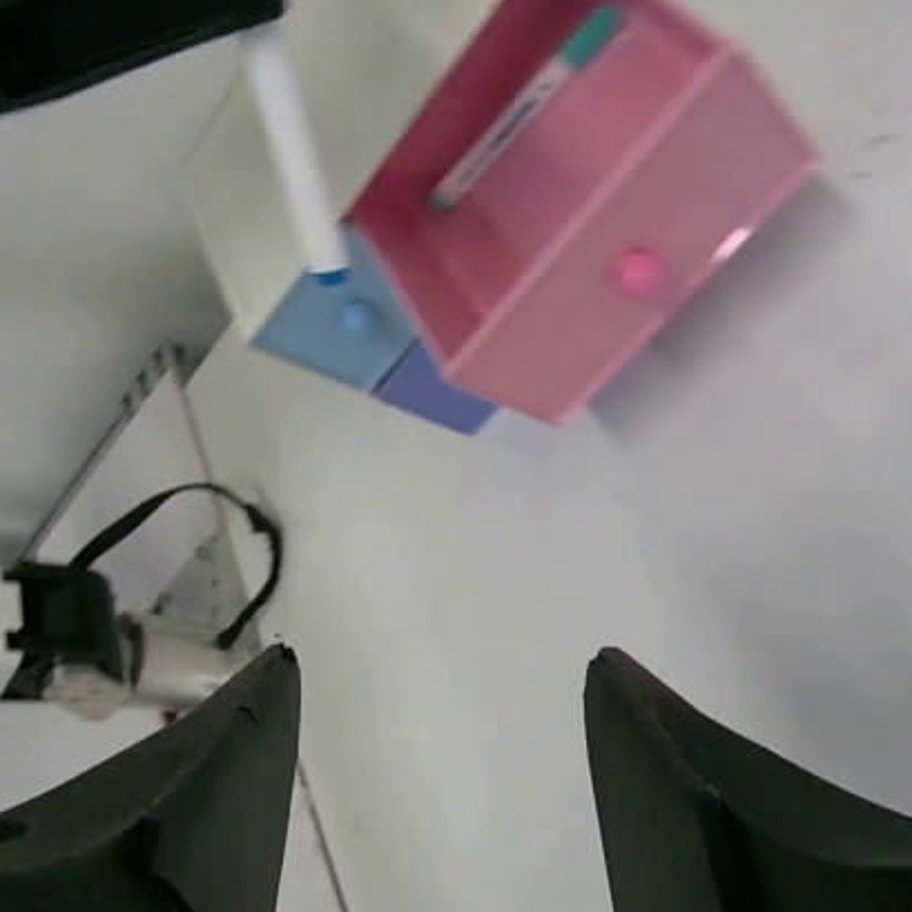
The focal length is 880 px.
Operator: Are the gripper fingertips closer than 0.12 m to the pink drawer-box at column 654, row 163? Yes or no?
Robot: No.
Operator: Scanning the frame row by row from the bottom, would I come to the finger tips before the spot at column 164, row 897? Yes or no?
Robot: No.
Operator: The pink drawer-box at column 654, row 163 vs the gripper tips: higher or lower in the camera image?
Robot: Higher.
